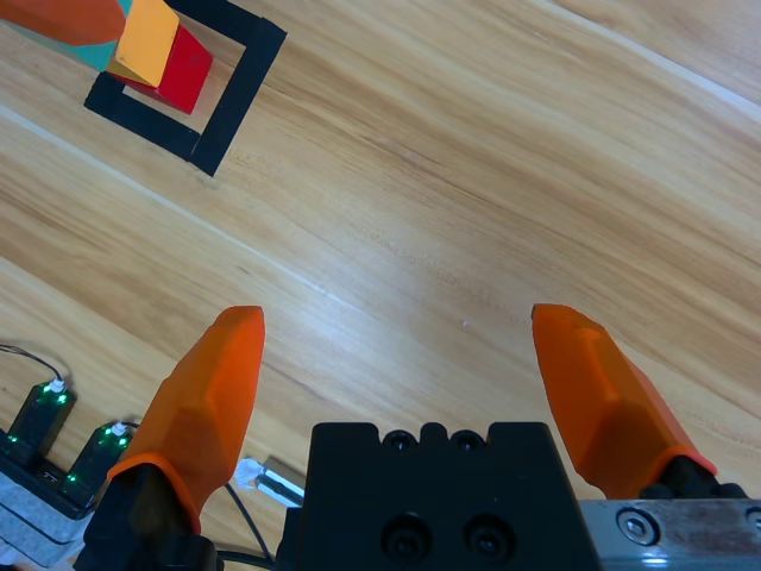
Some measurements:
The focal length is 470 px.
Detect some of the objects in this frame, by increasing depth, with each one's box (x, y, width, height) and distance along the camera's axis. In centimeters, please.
yellow block: [107, 0, 73, 87]; 23.5 cm
red block: [117, 26, 96, 88]; 27.2 cm

